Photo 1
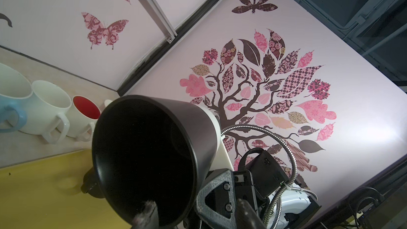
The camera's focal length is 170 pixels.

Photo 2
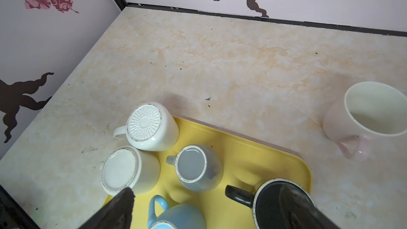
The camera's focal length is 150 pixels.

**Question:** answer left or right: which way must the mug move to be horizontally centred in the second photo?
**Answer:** Left

